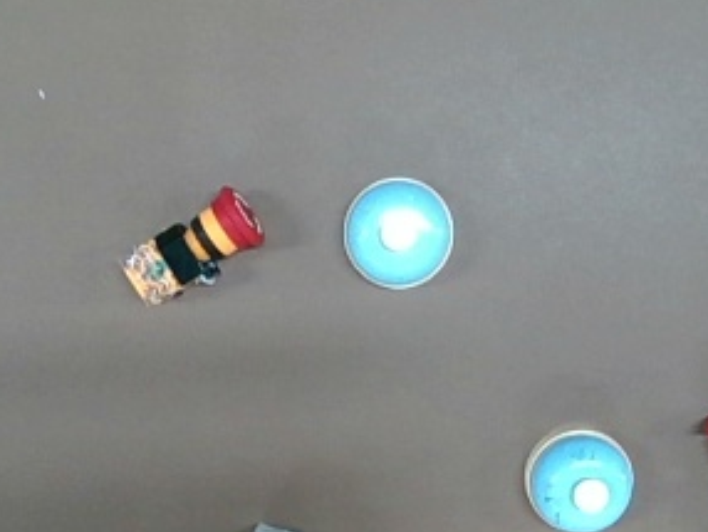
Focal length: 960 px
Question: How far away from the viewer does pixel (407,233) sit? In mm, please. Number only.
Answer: 535

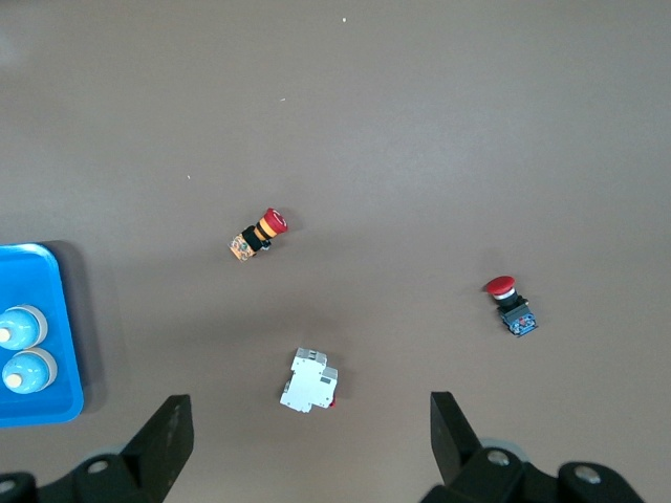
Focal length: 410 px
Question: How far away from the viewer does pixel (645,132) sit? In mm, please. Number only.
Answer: 523

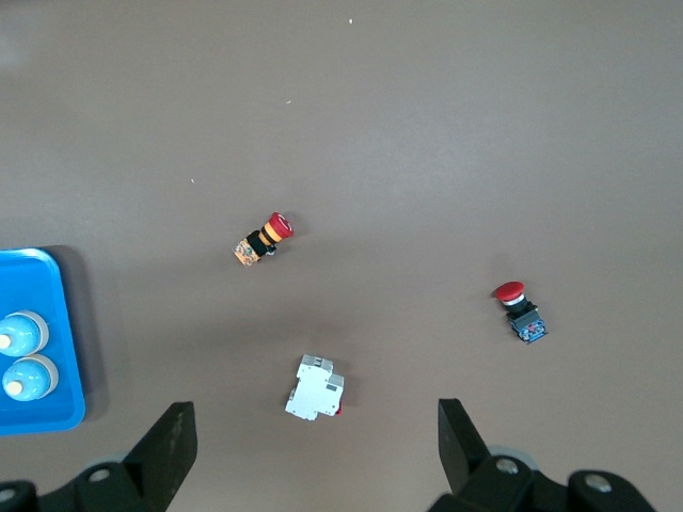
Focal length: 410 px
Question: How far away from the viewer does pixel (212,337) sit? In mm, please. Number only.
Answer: 588

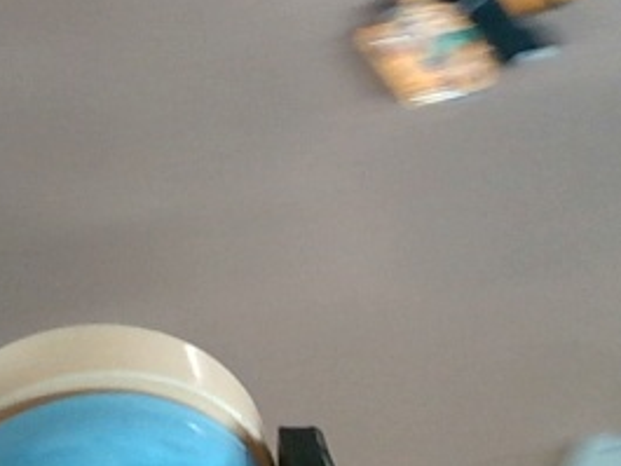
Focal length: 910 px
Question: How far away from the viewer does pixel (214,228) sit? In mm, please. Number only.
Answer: 319

